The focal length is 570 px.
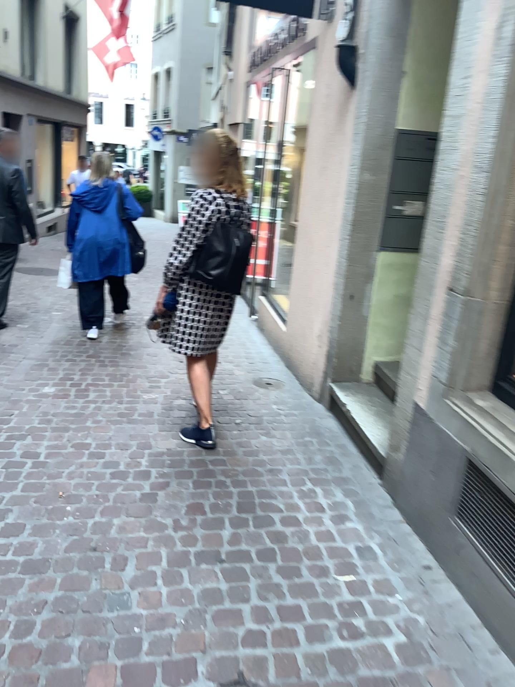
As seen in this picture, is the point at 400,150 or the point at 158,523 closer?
the point at 158,523

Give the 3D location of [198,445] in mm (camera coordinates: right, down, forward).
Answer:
(-311, 587, 3066)

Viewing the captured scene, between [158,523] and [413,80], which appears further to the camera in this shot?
[413,80]

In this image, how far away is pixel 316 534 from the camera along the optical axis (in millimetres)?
2355

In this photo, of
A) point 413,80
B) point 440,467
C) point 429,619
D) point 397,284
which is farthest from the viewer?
point 397,284

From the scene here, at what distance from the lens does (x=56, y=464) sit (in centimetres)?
278

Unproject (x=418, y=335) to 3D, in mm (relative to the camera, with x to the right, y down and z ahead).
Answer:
(675, -2, 2383)

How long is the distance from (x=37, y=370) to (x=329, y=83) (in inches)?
113

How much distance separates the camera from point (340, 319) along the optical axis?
3516mm

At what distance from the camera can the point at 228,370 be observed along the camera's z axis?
445 centimetres

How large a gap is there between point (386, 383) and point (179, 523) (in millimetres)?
1594

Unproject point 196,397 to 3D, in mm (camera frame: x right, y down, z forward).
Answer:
(-325, 328, 3064)

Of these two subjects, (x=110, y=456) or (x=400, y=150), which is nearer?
(x=110, y=456)

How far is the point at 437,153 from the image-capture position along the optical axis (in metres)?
2.33

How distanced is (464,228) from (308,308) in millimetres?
2098

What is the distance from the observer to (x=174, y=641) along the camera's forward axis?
5.71 ft

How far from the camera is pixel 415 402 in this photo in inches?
94.6

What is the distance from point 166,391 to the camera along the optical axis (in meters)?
3.91

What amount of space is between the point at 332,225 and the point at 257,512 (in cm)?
204

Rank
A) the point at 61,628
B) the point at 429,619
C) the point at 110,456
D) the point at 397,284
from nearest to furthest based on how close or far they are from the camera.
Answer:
the point at 61,628, the point at 429,619, the point at 110,456, the point at 397,284

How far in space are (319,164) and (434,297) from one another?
6.90ft

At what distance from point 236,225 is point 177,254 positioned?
13.1 inches

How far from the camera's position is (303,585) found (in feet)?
6.68
